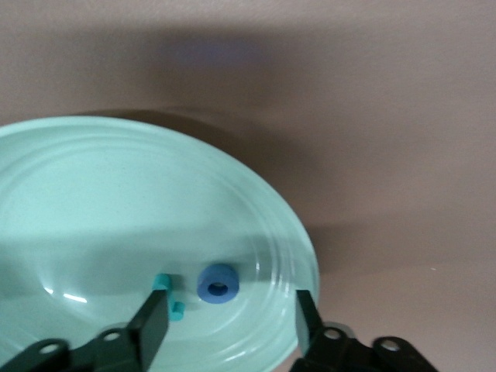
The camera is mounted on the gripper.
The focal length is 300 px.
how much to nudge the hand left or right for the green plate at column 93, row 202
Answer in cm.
left by 6.7
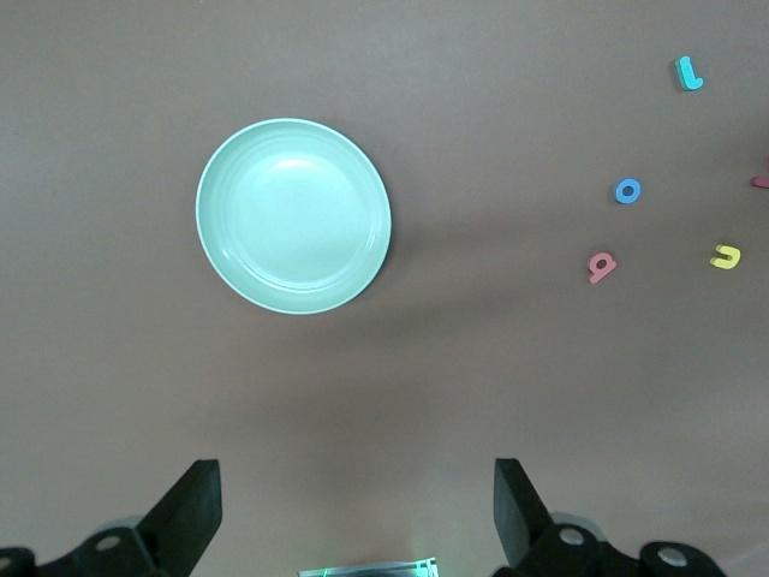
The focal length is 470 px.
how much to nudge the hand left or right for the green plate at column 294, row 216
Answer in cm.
left by 8.7
